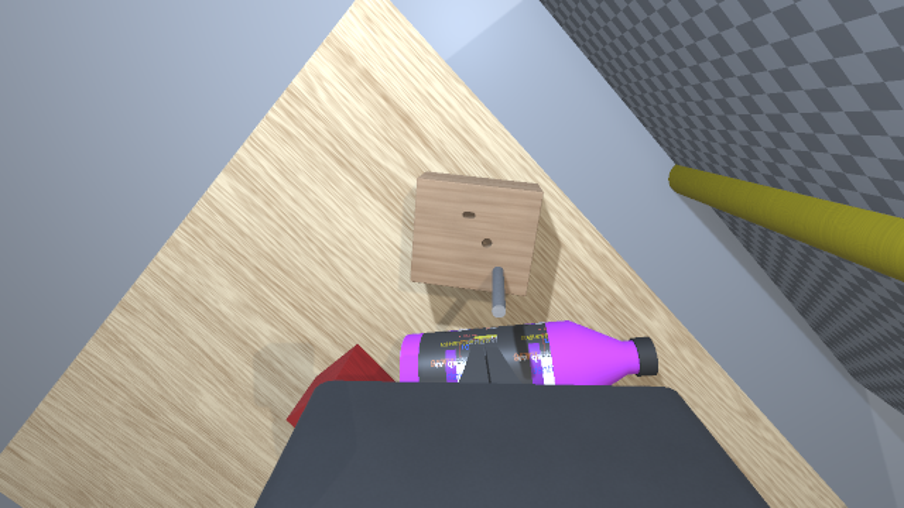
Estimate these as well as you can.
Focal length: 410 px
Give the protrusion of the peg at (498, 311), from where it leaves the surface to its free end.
2.6 inches.

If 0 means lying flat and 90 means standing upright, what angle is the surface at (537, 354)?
45 deg.

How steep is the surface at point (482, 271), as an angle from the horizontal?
0 deg.

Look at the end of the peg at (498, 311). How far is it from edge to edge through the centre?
0.3 inches.

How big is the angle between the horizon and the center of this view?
71 deg.

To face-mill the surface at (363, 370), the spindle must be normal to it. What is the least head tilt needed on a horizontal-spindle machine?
0 deg.

